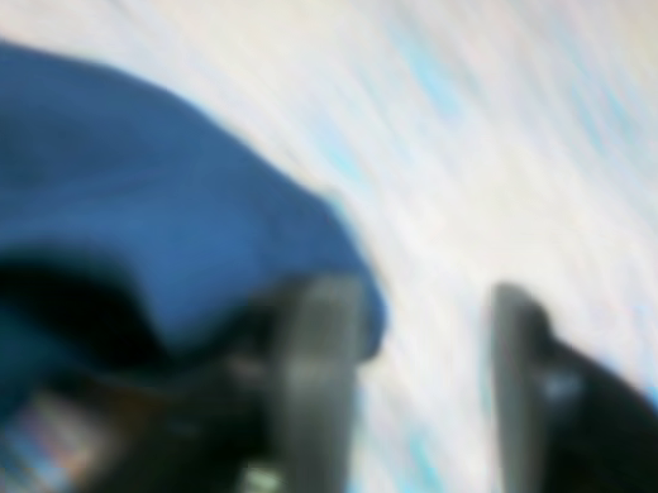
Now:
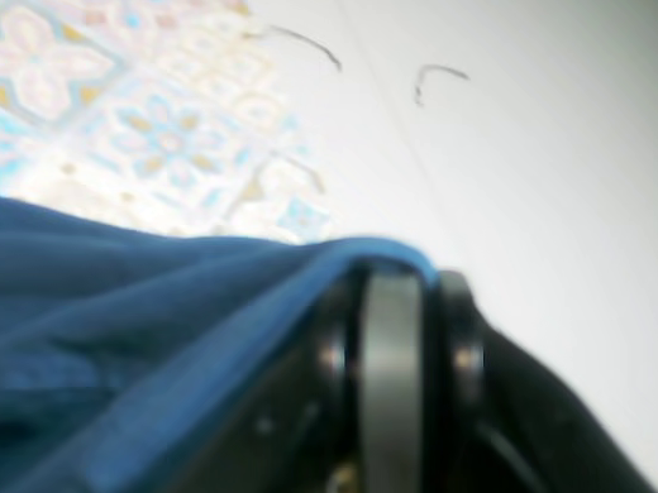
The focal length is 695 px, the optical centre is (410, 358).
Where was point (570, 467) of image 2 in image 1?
on the gripper
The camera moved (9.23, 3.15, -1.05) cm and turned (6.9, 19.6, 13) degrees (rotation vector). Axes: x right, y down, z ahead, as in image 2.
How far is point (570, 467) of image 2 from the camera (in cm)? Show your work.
Match in image 1: it moves with the camera, so can't triangulate
Estimated depth ≈ 7.4 cm
